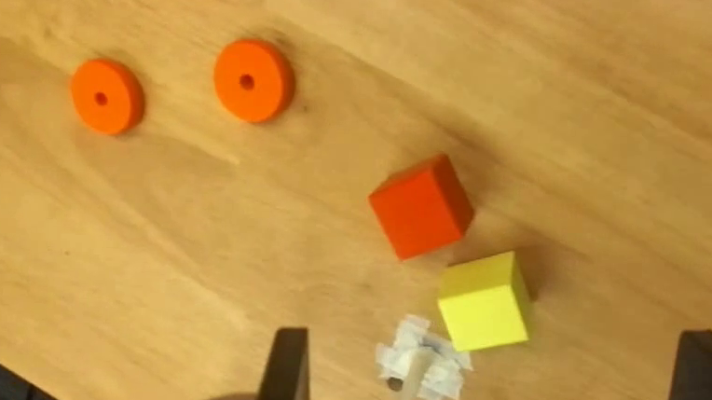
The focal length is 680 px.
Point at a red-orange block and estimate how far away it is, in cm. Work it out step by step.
Position in the image: (420, 213)
Endpoints: (382, 229), (464, 188)
Span in the image = √((464 - 382)² + (229 - 188)²) = 92 px
Physical span ≈ 4.0 cm
Distance from the camera = focal length · physical span / span in the image = 680 · 4.0 / 92 = 29.6 cm
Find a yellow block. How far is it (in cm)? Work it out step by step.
Position in the image: (485, 312)
Endpoints: (473, 260), (495, 346)
Span in the image = √((495 - 473)² + (346 - 260)²) = 89 px
Physical span ≈ 4.1 cm
Distance from the camera = focal length · physical span / span in the image = 680 · 4.1 / 89 = 31.3 cm
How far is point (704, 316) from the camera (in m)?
0.298
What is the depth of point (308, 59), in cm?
30.8
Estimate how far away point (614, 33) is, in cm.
26.5
